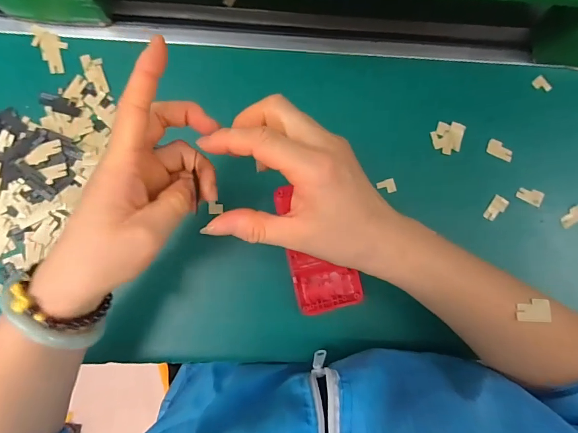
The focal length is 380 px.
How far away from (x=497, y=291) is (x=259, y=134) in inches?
7.49

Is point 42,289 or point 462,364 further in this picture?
point 462,364

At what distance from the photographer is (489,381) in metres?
0.267

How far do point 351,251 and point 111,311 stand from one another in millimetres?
257

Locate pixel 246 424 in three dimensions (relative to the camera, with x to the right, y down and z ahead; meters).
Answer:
(-0.029, 0.140, 0.255)

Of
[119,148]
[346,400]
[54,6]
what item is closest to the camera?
[119,148]

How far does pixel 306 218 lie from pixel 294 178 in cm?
2.5

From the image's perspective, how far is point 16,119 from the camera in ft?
1.163

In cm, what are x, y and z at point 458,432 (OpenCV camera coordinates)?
(10.4, 13.2, 22.9)

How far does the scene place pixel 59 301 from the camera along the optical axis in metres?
0.212

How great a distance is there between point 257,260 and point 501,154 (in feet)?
0.910

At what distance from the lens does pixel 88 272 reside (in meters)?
0.210

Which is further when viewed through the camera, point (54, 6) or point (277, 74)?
point (277, 74)

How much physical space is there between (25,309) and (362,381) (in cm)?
21.4

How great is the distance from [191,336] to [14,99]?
277 millimetres

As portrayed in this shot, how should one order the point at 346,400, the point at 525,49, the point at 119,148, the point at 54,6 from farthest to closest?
the point at 525,49 → the point at 54,6 → the point at 346,400 → the point at 119,148

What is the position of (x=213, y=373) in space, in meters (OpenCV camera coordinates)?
(-0.072, 0.149, 0.363)

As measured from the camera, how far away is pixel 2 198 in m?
0.349

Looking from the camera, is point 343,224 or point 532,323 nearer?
point 343,224

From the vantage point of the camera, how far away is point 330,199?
20.8cm

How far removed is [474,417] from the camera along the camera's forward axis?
0.777 ft

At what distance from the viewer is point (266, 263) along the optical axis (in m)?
0.402

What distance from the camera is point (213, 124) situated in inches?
9.69
